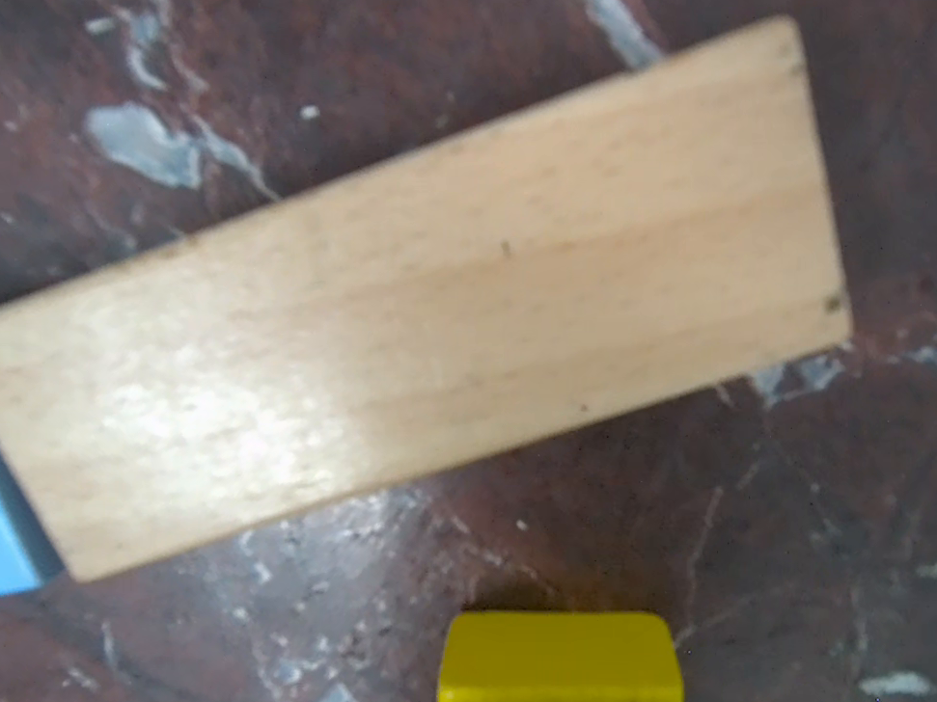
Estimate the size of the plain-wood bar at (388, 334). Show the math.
Actual size ≈ 8.9 cm
Edges: (15, 474), (824, 173)
Size in pixels = √((824 - 15)² + (474 - 173)²) = 863 px
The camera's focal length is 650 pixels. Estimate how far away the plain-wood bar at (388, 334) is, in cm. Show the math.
Distance = focal length · actual size / size in pixels = 650 · 8.9 / 863 = 6.7 cm
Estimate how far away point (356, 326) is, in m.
0.066
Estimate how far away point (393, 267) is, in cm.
6.4
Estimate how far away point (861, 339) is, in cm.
8.0
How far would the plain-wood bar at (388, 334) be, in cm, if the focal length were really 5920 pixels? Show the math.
Distance = focal length · actual size / size in pixels = 5920 · 8.9 / 863 = 61.1 cm
